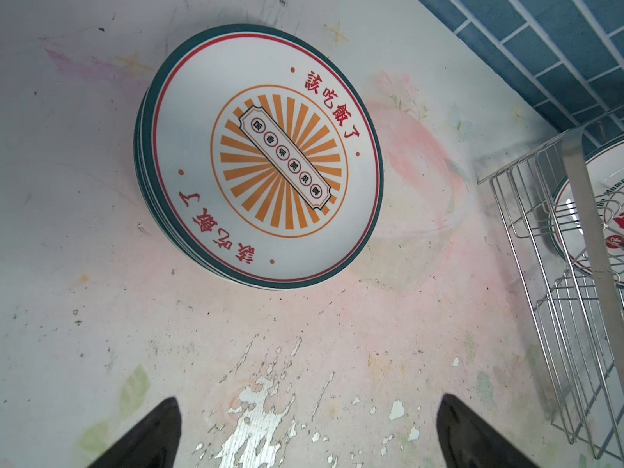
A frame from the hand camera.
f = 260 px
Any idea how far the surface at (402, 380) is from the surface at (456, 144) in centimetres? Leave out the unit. 28.6
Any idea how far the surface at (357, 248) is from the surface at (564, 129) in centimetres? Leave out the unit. 58.1
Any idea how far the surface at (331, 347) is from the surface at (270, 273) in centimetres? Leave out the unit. 10.3
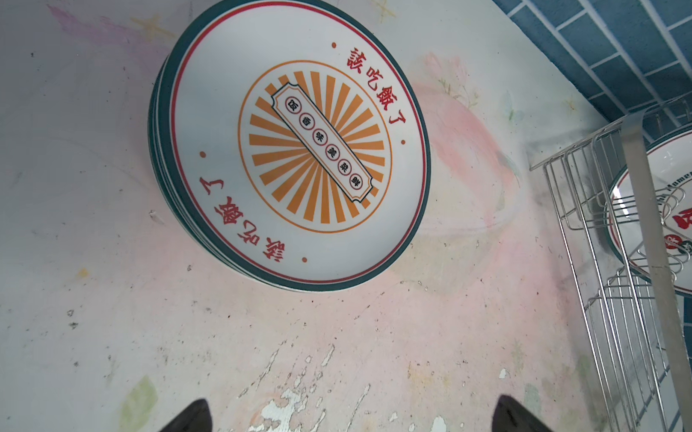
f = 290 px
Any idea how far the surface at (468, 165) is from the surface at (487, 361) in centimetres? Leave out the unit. 19.7
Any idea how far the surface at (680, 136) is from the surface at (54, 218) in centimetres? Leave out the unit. 58.0
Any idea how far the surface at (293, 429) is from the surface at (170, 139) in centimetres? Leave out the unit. 19.3
